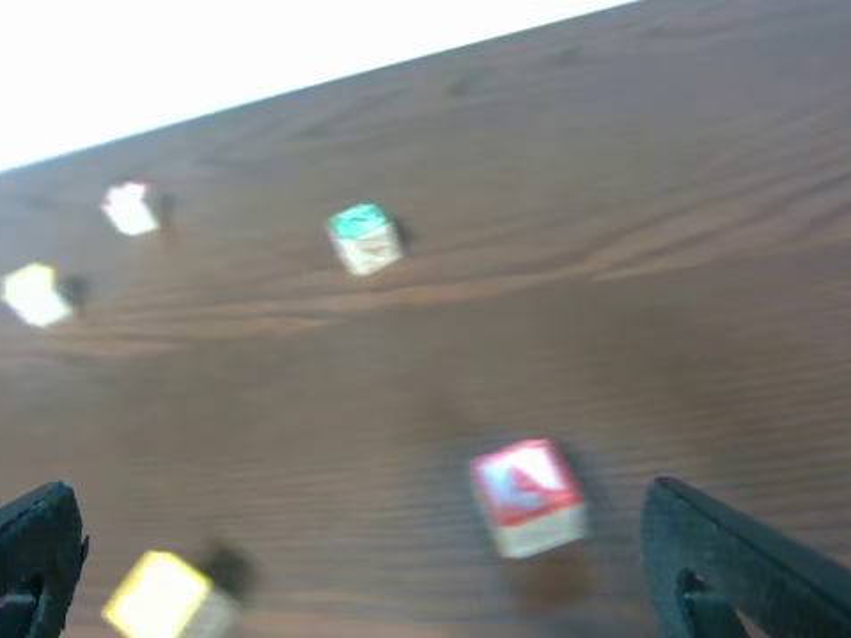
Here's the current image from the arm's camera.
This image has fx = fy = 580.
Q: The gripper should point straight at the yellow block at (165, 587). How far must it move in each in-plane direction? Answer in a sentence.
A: It needs 7.4 centimetres to the left and 12.2 centimetres down.
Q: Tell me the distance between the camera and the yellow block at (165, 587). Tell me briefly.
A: About 22.8 centimetres from the camera.
